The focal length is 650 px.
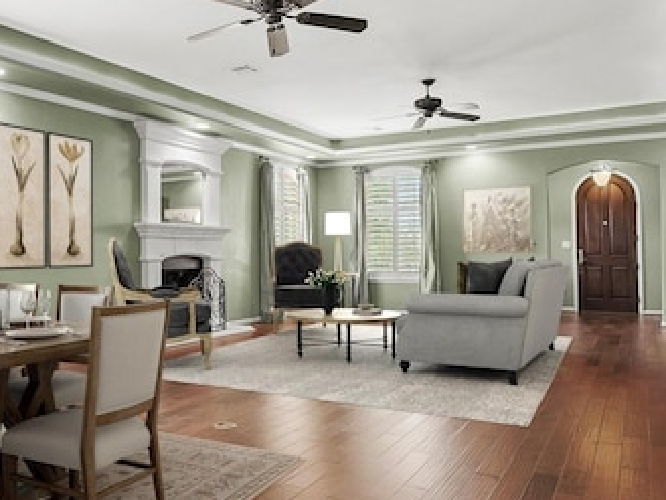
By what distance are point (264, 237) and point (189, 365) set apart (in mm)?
3729

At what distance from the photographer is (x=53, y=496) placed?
8.65ft

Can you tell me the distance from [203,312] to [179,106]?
7.80 feet

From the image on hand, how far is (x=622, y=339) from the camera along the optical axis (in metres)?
7.96

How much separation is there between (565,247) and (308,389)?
6.92 m

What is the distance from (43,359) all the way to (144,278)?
16.4 feet

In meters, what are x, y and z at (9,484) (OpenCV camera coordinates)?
(-1.22, 0.89, 2.31)

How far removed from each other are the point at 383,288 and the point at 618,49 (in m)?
5.55

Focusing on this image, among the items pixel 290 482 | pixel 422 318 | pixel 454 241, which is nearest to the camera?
pixel 290 482

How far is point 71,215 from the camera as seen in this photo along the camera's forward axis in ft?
20.4

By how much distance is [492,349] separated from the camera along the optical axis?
17.3 feet

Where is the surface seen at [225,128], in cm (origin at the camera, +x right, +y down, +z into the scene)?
(-136, -152, 805)

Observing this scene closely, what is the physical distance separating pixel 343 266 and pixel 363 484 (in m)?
8.08

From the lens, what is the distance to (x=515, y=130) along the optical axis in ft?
31.0

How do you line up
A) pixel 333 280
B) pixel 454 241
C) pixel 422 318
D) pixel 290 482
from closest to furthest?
pixel 290 482
pixel 422 318
pixel 333 280
pixel 454 241

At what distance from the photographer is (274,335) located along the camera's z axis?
796 centimetres

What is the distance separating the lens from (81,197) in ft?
20.8

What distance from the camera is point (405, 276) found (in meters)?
10.8

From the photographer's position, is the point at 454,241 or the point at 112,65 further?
the point at 454,241

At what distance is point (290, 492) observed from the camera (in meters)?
2.85

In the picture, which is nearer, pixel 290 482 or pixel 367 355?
pixel 290 482

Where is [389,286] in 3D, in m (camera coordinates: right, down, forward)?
(0.87, 0.59, 10.92)

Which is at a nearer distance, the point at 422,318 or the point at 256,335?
the point at 422,318
